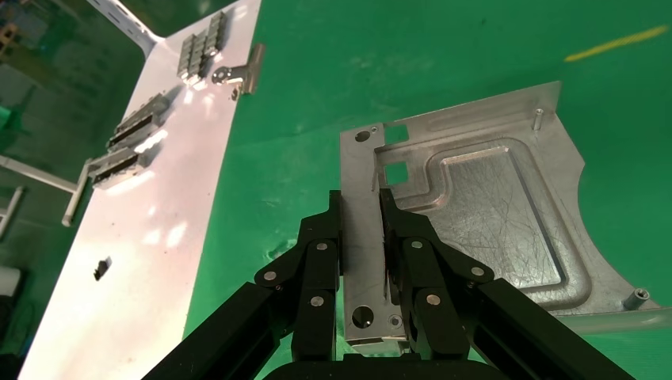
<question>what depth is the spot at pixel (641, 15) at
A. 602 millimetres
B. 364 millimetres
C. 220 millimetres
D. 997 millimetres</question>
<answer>C</answer>
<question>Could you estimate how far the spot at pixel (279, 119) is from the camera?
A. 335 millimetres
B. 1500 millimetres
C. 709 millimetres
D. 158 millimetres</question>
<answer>A</answer>
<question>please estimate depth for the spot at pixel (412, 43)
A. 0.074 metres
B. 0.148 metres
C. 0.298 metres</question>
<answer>C</answer>
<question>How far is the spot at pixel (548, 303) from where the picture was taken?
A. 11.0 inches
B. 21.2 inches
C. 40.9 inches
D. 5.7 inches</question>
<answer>D</answer>
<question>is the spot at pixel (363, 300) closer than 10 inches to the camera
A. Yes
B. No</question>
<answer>A</answer>
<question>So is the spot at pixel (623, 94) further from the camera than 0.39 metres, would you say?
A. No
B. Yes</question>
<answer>A</answer>
